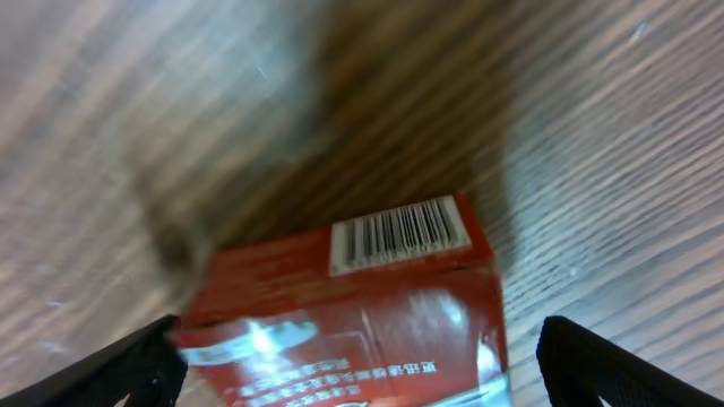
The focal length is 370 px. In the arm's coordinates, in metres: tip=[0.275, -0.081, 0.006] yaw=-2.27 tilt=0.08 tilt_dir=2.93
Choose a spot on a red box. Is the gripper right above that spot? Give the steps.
Red box: pixel (343, 315)
Spot straight below the gripper: (357, 336)
Error right in the image ≈ -0.003 m
Error up in the image ≈ 0.019 m
Image right, in the arm's axes = (cos(yaw), sin(yaw)) = (cos(-2.27), sin(-2.27)) = (-0.644, -0.765)
Image up, in the arm's axes = (-sin(yaw), cos(yaw)) = (0.765, -0.644)
Move = error right * image right + error up * image up = -0.003 * (-0.644, -0.765) + 0.019 * (0.765, -0.644) = (0.016, -0.010) m
New position = tip + move = (0.275, -0.081) + (0.016, -0.010) = (0.291, -0.091) m
Length of the move = sqrt(0.016^2 + (-0.010)^2) = 0.019 m
Lined up (within 0.02 m)? 0.019 < 0.02, so yes
